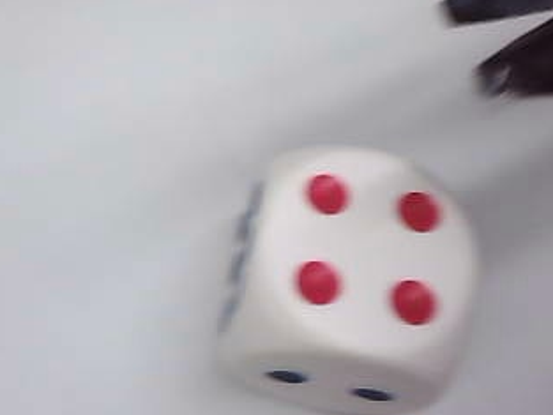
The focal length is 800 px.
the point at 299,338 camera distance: 0.267 m
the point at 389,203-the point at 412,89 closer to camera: the point at 389,203
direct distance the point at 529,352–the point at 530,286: 0.031 m
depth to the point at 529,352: 0.368 m
